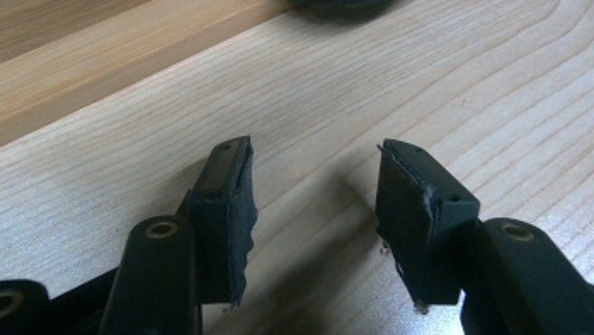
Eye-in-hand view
Along the viewing direction, how far away is point (317,281)?
=> 103 millimetres
Ranking point (213,33) and point (484,286) by distance from the camera, which comes out farther?
=> point (213,33)
What's the distance from my viewpoint to point (319,75)?
=> 129 millimetres
is point (511,63) nearer to camera compared to point (62,308)
Reply YES or NO.
=> NO
Tell me the distance from the viewpoint to point (346,199).
=> 113 millimetres
